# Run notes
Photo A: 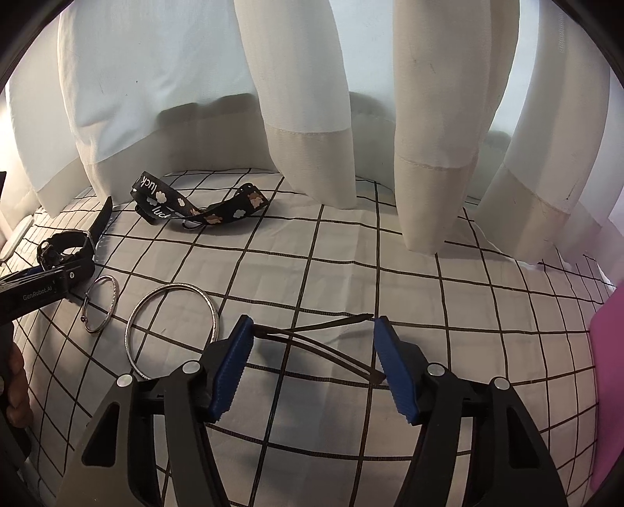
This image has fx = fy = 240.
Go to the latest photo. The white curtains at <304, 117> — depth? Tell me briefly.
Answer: About 14.1 cm.
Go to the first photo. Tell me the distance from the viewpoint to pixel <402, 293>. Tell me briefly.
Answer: It's about 14.8 cm away.
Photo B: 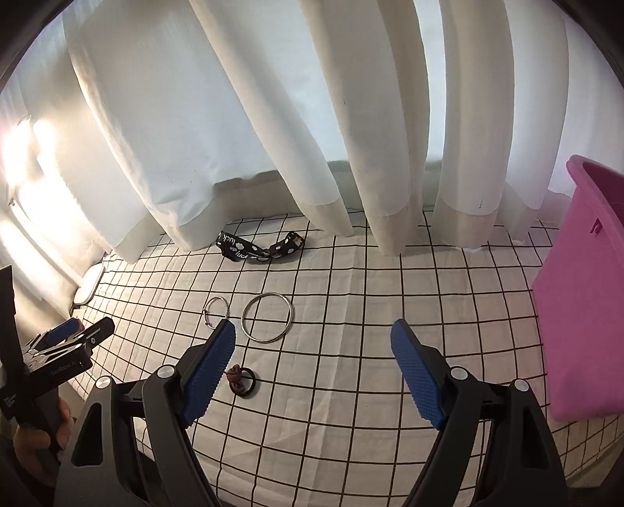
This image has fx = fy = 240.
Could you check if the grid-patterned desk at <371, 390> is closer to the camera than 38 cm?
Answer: yes
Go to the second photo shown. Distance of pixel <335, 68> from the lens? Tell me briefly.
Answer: Looks like 15.0 cm.
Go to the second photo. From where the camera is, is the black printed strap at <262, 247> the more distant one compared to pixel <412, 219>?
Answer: yes
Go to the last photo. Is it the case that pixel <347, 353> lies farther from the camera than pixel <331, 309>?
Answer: no
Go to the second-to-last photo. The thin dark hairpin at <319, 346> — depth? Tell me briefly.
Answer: Roughly 12.6 cm from the viewpoint.
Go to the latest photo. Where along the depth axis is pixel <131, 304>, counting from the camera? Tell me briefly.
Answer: Pixel <131, 304> sits about 39.5 cm away.
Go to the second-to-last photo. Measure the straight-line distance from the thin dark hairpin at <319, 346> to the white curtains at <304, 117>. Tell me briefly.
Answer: Estimated: 14.5 cm.
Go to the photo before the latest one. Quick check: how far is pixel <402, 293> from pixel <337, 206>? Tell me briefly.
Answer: Around 9.3 cm, point to point.
